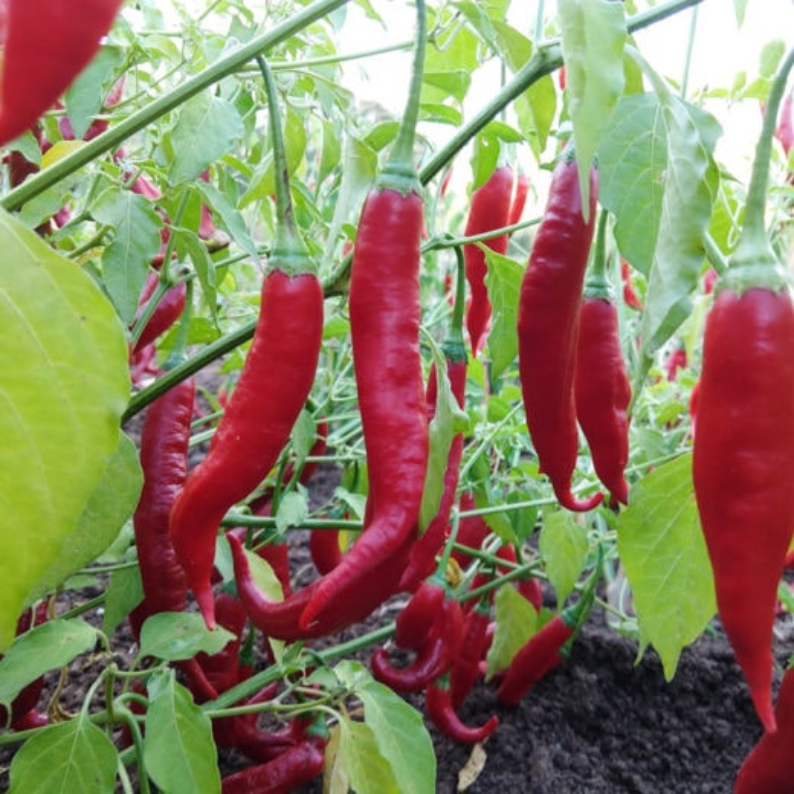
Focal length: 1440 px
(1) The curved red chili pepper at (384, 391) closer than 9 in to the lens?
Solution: no
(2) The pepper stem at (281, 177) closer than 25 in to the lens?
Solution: yes
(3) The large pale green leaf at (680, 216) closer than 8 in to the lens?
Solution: no
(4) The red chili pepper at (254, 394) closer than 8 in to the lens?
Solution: no
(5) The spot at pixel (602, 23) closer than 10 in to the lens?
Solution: no
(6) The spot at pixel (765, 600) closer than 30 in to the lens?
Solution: yes
